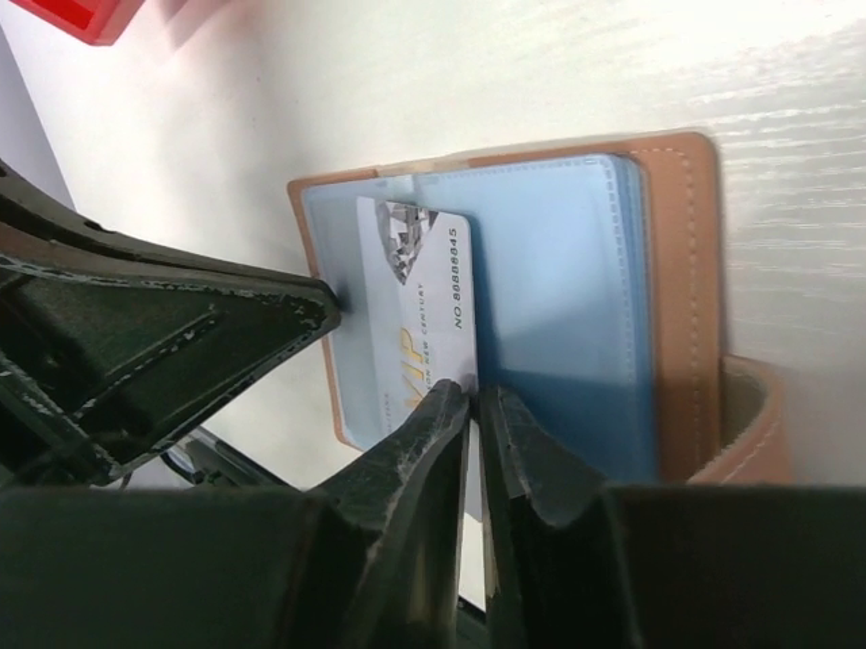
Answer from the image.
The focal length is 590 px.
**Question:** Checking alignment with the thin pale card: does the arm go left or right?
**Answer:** Left

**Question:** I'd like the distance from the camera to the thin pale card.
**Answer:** 16.0 cm

